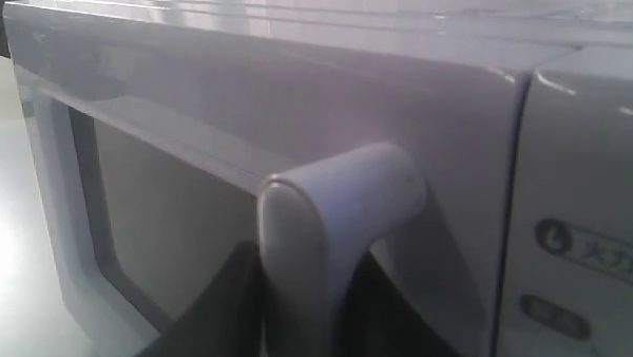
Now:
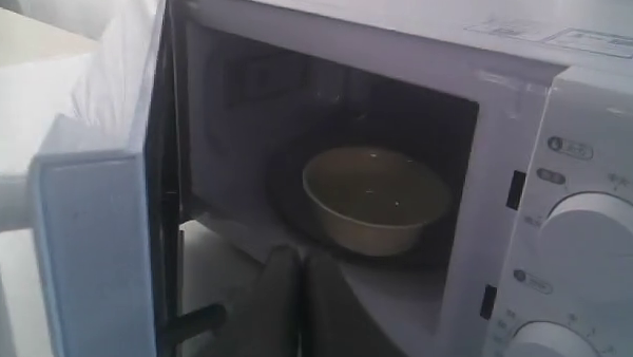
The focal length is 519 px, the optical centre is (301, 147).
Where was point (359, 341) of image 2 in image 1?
on the gripper
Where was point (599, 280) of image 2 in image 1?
out of view
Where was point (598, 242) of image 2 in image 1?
out of view
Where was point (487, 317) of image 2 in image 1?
out of view
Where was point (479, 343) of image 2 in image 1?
out of view
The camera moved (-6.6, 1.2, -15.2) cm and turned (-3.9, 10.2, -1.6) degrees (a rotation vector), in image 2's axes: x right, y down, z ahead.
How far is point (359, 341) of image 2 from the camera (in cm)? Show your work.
Match in image 1: it moves with the camera, so can't triangulate
Depth by eye: about 7.8 cm
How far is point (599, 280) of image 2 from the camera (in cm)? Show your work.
Match in image 1: out of view, so can't triangulate
Depth by eye: about 23.1 cm
